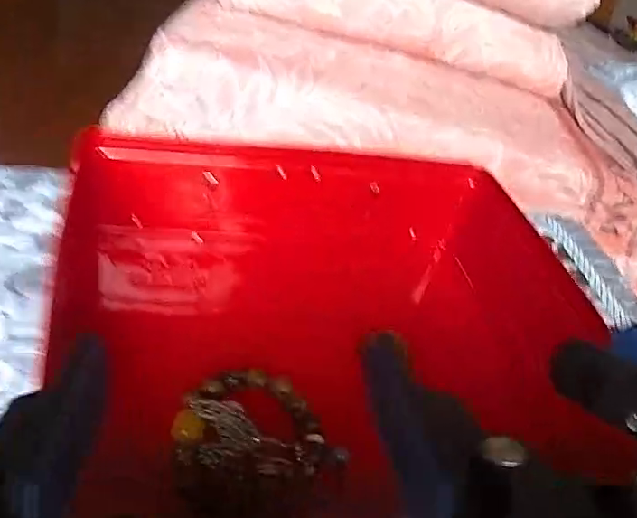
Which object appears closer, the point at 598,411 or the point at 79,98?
the point at 598,411

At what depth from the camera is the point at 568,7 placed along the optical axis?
0.828m

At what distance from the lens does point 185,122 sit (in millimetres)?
726

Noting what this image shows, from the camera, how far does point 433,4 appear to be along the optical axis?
84.4 cm

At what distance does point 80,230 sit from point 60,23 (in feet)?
6.968

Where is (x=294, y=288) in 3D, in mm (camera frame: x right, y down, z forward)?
(-14, 17, 324)

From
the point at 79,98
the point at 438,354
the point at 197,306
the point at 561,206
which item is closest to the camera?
the point at 197,306

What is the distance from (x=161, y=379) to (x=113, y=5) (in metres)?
2.455

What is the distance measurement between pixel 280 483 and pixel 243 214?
0.165 m

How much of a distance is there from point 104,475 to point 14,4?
2.505 m

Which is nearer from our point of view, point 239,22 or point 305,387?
point 305,387

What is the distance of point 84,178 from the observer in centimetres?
25.6

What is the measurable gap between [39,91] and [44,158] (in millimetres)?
390

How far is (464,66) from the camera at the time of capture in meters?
0.904

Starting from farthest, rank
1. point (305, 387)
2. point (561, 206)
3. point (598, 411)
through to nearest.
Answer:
point (561, 206)
point (305, 387)
point (598, 411)

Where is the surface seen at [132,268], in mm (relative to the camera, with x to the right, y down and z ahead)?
(-103, 6, 298)

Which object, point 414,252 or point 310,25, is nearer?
point 414,252

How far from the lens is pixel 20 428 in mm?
76

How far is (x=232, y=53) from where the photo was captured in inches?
29.08

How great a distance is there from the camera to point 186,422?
22.2 centimetres

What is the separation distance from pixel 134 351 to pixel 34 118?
1356 mm

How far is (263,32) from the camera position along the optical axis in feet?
2.694

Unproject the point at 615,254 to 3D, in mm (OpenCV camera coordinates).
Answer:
(500, 2, 837)
